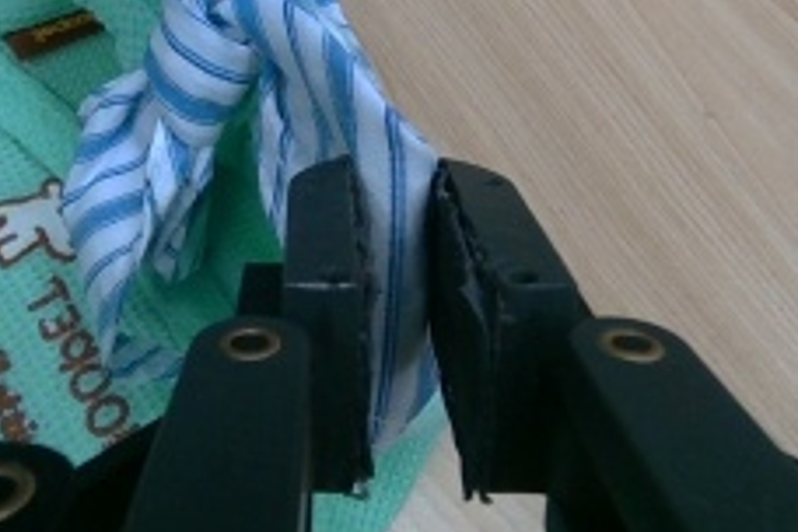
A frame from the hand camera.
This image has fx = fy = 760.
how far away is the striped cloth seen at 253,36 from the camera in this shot Around 0.10 meters.
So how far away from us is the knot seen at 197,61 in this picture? Around 0.10 meters.
